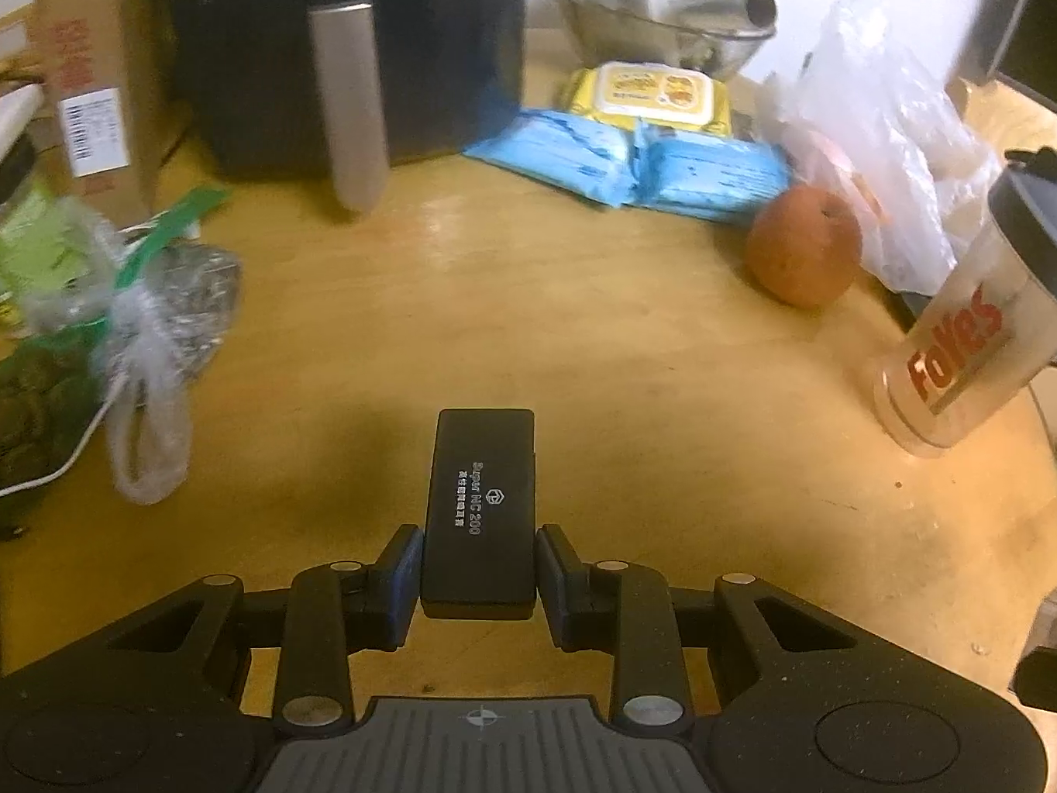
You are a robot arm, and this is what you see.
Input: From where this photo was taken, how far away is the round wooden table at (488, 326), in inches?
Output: 12.6 in
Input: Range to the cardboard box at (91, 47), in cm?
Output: 23.2 cm
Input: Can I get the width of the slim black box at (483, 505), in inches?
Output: 1.1 in
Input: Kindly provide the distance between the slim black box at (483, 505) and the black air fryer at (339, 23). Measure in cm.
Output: 25.1 cm
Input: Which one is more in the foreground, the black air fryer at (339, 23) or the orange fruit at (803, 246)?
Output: the black air fryer
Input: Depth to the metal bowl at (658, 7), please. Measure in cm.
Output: 34.7 cm
